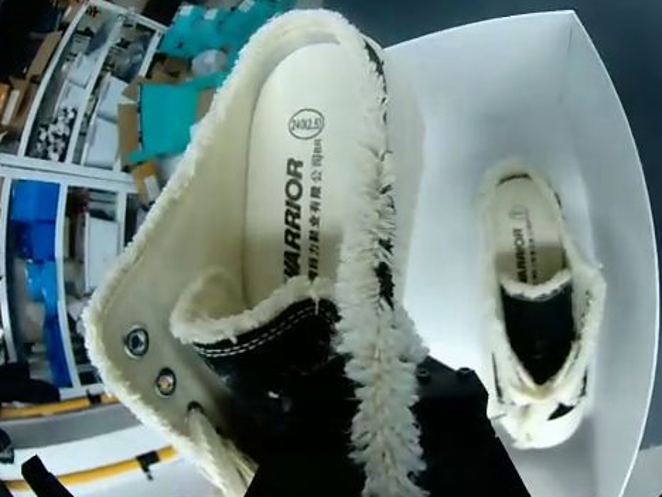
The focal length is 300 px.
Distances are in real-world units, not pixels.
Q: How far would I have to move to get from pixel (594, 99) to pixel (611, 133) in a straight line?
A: Around 30 millimeters, point to point.
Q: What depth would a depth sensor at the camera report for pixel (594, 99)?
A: That's 119 millimeters.
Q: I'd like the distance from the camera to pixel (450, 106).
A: Roughly 247 millimeters.
